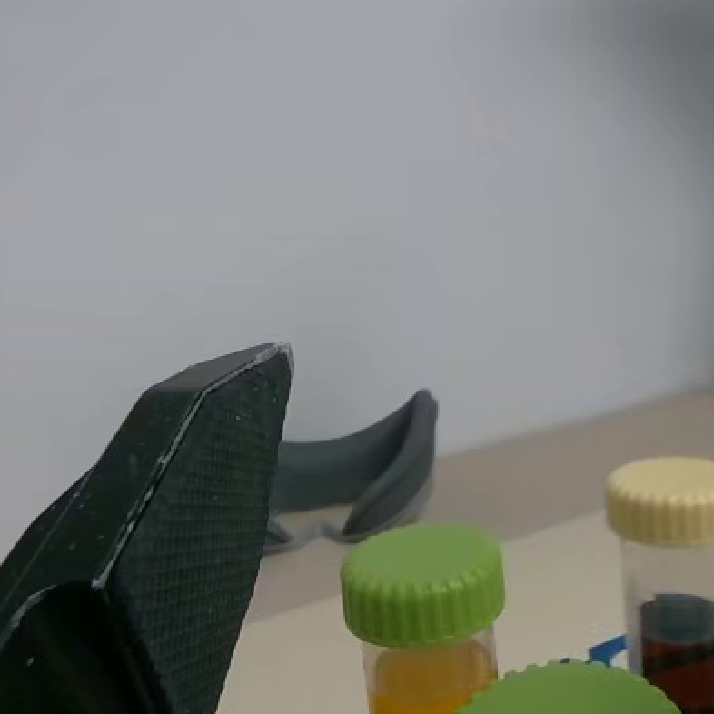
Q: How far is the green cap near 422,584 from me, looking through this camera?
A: Around 14.7 centimetres.
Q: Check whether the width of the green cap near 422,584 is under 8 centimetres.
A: yes
